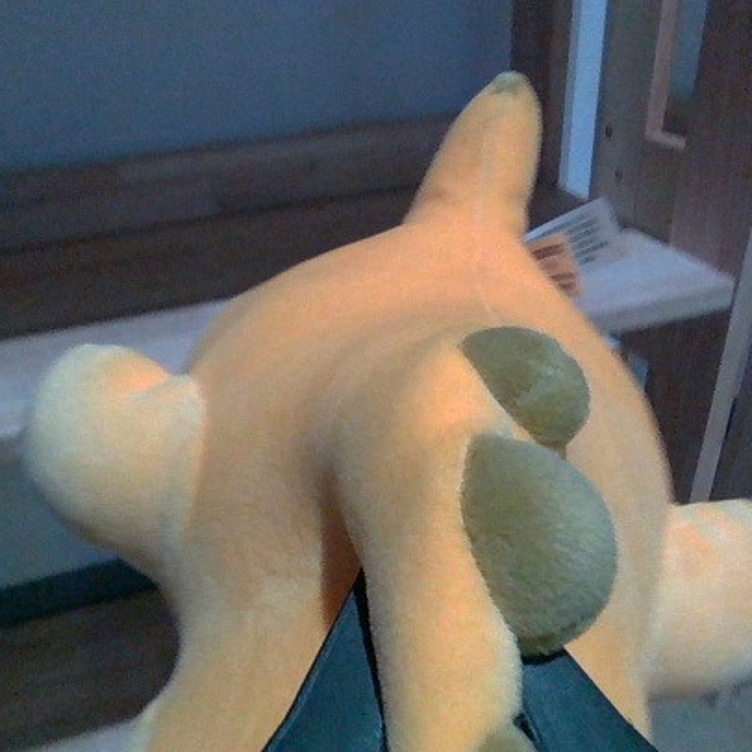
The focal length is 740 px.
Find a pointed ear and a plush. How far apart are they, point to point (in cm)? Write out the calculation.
Pointed ear: pixel (478, 178), depth ~ 20.7 cm
Plush: pixel (404, 413), depth ~ 8.5 cm
Gap across the image ~ 6.8 cm
Depth gap = 20.7 - 8.5 = 12.2 cm
Straight-line distance = sqrt(gap across the image**2 + depth gap**2) = sqrt(6.8**2 + 12.2**2) = 14.0 cm
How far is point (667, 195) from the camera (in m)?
0.491
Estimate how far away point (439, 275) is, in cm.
17.3
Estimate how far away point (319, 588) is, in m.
0.111
